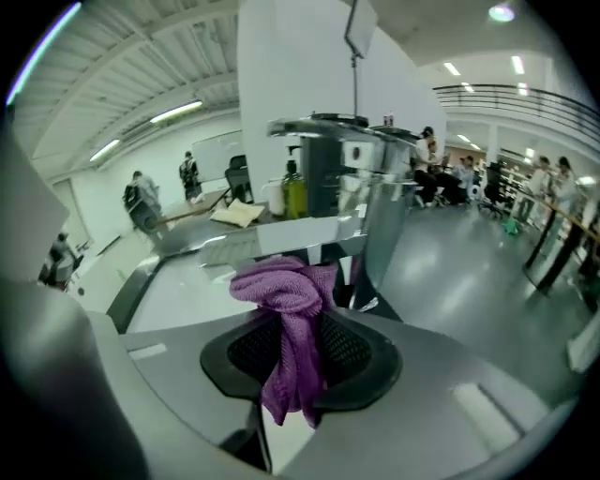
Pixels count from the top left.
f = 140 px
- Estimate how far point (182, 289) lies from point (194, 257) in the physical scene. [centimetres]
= 9.5
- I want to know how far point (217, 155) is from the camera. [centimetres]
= 244.7
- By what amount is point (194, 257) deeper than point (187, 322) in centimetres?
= 12.7
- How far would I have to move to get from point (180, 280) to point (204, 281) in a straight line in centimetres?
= 5.8
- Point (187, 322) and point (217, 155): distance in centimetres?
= 332.3
